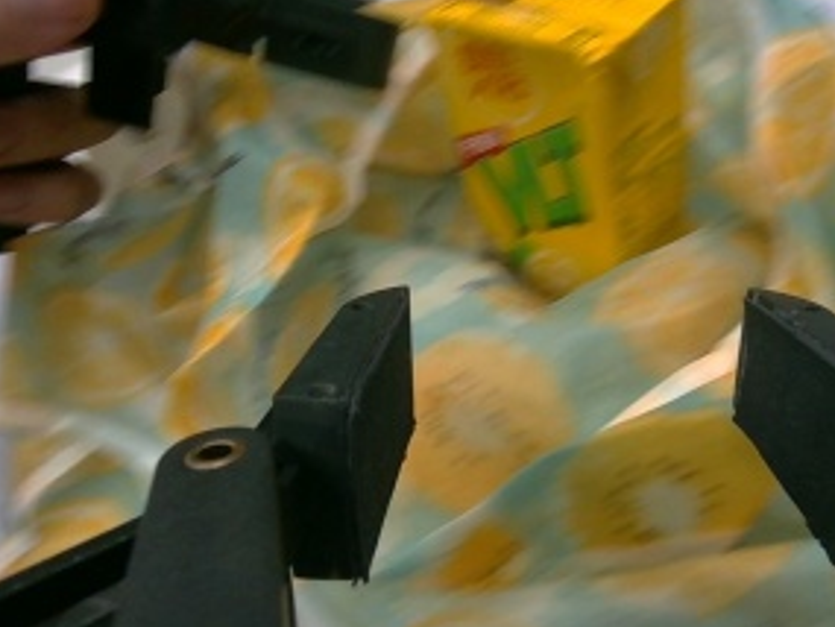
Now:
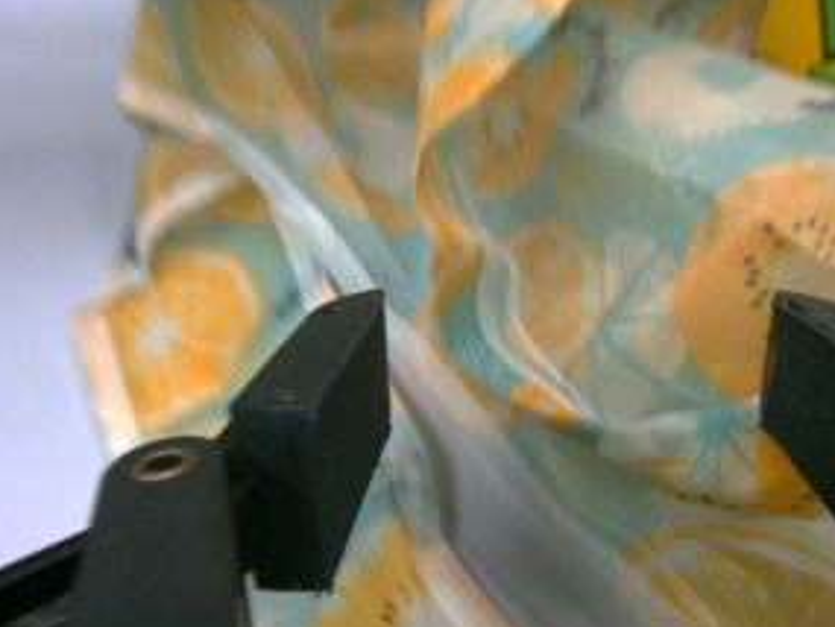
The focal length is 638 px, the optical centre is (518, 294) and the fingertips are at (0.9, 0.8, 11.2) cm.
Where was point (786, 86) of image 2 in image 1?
[461, 272]
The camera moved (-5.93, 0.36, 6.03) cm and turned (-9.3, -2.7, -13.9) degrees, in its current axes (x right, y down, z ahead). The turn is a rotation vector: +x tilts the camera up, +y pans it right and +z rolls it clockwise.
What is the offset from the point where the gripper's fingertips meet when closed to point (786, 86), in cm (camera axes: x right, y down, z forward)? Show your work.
In image 1: (461, 272)
Lens distortion: small
Without the rotation = (461, 272) rotated by (9.3, 2.7, 13.9) degrees = (510, 158)
Disparity in x = 510 - 786 = -276 px
Pixels from centre = 510 - 518 = -8 px
Depth = (focal length · move right - pixels from centre · move ahead) / disparity = (638 · (-5.93) - (-8) · 6.03) / (-276) = (-3783.34 - (-48.24)) / (-276) = -3735.1 / (-276) = 13.5 cm
Right of the camera = (x - centre x) · depth / focal length = (786 - 518) · 13.5 / 638 = 5.7 cm
Down from the camera = (y - centre y) · depth / focal length = (86 - 294) · 13.5 / 638 = -4.4 cm
From the fingertips = (right, down, depth) - fingertips = (5.7, -4.4, 13.5) - (0.9, 0.8, 11.2) = (4.8, -5.2, 2.3) cm
Between the fingers? no
